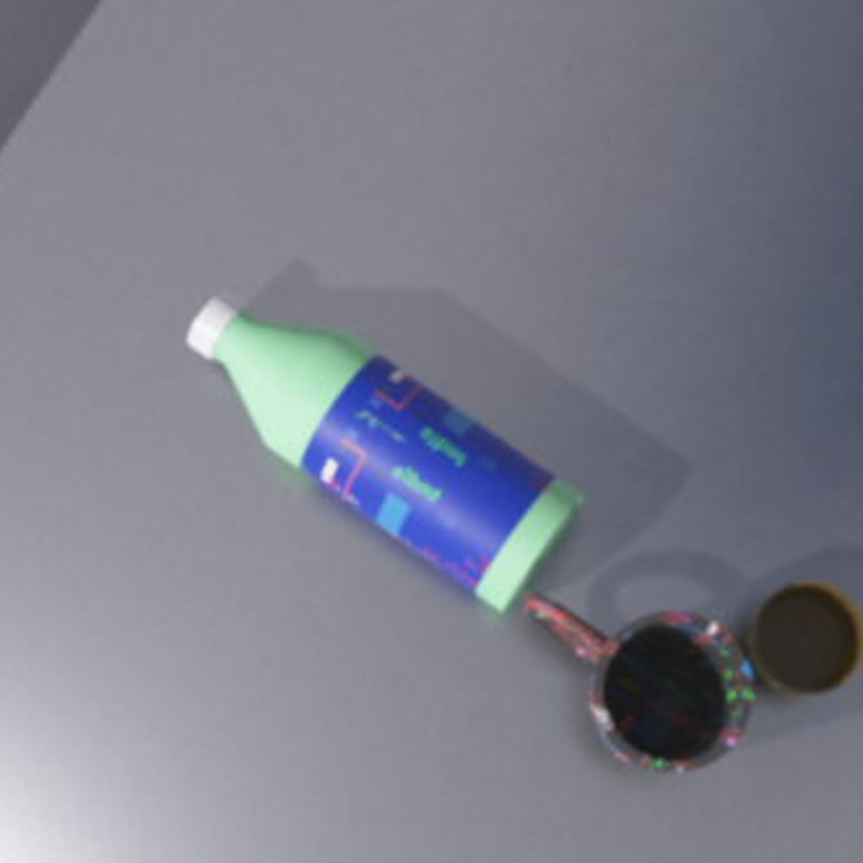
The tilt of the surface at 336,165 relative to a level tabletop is 0 deg.
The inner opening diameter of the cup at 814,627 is 4.9 cm.
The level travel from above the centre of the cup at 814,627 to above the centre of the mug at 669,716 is 7.3 cm.
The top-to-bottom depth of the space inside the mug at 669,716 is 8.0 cm.
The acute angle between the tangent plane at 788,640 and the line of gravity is 90 deg.
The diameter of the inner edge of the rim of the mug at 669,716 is 6.2 cm.
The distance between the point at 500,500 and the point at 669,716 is 14.0 cm.
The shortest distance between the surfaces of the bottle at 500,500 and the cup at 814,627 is 9.7 cm.
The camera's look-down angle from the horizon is 78 deg.
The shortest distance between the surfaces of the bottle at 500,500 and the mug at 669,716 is 0.6 cm.
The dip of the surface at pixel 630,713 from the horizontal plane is 0 deg.
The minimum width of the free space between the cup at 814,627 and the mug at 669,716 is 1.2 cm.
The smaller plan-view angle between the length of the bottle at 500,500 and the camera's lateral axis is 36 deg.
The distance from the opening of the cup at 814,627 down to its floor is 3.4 cm.
